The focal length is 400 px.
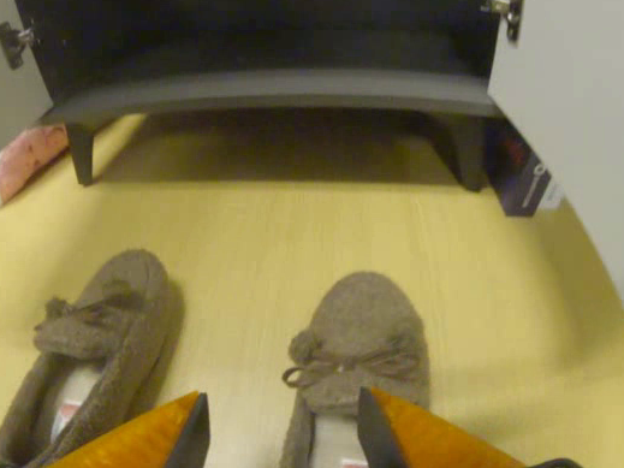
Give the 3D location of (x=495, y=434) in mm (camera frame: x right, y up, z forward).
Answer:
(133, -157, 215)

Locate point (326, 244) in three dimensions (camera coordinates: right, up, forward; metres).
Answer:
(0.013, -0.011, 0.344)

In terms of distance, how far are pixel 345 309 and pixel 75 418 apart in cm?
17.9

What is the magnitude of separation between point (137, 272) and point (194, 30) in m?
0.521

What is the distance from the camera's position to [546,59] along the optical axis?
20.0cm

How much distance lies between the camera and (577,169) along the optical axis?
18.5 centimetres

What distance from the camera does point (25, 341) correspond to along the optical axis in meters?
0.259

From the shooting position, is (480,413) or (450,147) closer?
(480,413)

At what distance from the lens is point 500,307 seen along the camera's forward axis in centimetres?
29.1

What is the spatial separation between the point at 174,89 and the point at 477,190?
13.29 inches

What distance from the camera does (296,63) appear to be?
0.378 meters

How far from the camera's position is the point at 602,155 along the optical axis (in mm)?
160

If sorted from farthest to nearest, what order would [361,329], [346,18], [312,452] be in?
[346,18] → [361,329] → [312,452]

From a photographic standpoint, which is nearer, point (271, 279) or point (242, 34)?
point (271, 279)

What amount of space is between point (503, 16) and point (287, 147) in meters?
0.301

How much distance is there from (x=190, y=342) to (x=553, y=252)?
0.348 meters

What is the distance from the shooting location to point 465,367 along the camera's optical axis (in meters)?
0.255

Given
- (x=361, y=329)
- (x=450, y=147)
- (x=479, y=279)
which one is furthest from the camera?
(x=450, y=147)

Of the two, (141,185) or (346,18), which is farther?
(346,18)

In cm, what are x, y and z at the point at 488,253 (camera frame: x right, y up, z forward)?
(16.6, -2.0, 33.4)

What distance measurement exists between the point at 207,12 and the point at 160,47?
135 millimetres

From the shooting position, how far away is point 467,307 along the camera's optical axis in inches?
11.53

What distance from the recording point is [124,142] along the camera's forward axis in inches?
19.01
